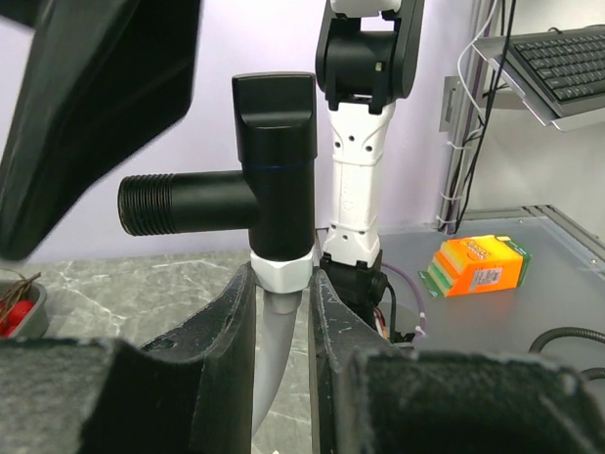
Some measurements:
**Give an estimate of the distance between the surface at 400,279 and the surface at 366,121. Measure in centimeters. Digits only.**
36.9

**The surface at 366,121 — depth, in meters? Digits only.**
0.390

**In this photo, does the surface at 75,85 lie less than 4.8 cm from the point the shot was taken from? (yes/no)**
No

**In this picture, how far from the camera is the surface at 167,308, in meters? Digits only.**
0.643

